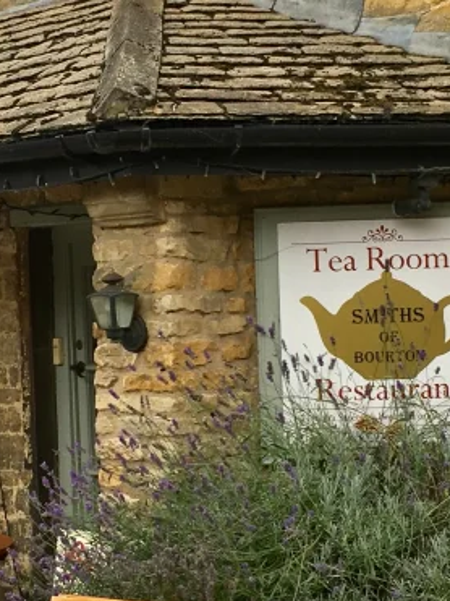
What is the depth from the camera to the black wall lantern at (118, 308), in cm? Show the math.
Edge pixels: (111, 272), (133, 353)
Physical span across the view ~ 33.7 cm
Span in pixels = sqrt((133 - 111)**2 + (353 - 272)**2) = 84 px
Focal length ~ 1540 px
Depth = focal length * physical span / span in pixels = 1540 * 33.7 / 84 = 617.8 cm
